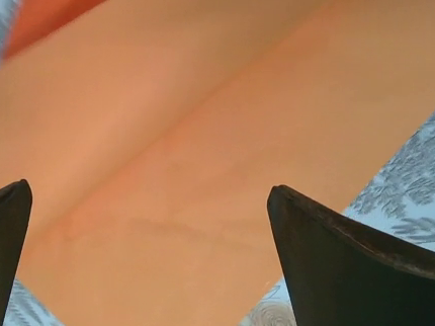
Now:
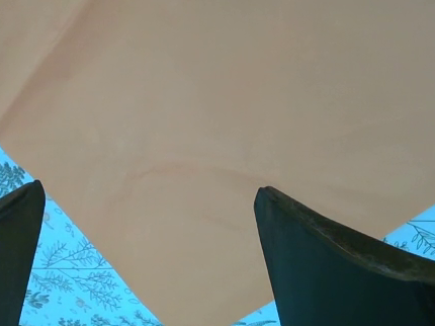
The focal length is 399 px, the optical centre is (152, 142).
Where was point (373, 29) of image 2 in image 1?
[403, 111]
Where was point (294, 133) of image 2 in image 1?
hidden
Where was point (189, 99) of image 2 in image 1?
[209, 197]
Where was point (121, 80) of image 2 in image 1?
[136, 180]
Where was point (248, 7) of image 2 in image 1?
[258, 98]
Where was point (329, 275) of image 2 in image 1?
on the gripper
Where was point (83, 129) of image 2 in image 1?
[103, 231]
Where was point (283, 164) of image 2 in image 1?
hidden
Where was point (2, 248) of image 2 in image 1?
on the gripper
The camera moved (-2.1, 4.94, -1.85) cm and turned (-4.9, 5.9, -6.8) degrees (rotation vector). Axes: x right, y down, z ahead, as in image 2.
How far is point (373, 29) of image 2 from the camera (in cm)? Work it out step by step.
Same point in image 1: (403, 111)
Lens distortion: small
With the camera's turn undone = (403, 111) rotated by (4.9, -5.9, 6.8) degrees = (354, 105)
Parallax in y = 105 - 29 = 76 px
Pixels from centre = 105 - 142 = -37 px
Depth = (focal length * move down - pixels from centre * move ahead) / parallax = (399 * 4.94 - (-37) * (-1.85)) / 76 = (1971.06 - 68.45) / 76 = 1902.61 / 76 = 25.0 cm
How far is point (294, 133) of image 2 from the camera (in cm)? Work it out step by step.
Same point in image 1: hidden, so can't triangulate
Depth ~ 28.0 cm
